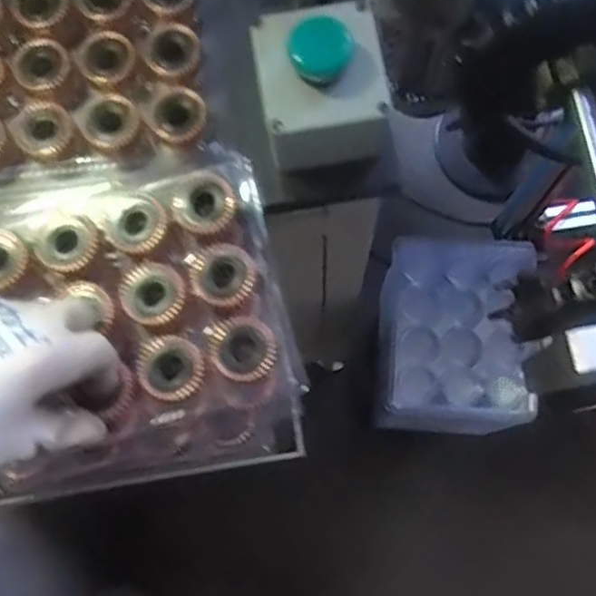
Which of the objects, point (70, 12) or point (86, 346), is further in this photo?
point (70, 12)

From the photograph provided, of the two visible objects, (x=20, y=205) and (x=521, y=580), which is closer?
(x=20, y=205)

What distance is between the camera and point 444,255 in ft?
2.69

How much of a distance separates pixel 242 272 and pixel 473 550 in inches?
42.21

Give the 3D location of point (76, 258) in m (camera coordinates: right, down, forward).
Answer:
(-0.135, -0.024, 0.428)

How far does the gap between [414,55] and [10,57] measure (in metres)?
0.38

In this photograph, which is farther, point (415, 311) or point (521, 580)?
point (521, 580)

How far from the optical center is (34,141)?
0.47 metres

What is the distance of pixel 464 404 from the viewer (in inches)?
29.62

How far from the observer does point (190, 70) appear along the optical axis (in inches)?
18.84

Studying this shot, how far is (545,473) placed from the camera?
1.28m

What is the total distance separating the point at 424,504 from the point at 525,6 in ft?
3.56

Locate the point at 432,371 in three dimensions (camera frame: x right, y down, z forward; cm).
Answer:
(14.7, 8.1, 76.5)

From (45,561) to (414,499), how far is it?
2.379ft

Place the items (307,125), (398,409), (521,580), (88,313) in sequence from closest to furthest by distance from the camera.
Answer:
(88,313) → (307,125) → (398,409) → (521,580)

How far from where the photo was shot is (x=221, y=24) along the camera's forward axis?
52.4cm

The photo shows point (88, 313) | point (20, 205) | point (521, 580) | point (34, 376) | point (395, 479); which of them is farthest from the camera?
point (395, 479)

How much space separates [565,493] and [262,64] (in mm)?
1093

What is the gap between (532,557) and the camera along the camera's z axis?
126.4 cm

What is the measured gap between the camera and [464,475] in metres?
1.33

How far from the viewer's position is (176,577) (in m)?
1.42

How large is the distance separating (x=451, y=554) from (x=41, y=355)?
3.800 ft

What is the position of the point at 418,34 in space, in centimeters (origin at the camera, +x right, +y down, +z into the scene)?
(11.5, -25.0, 67.1)
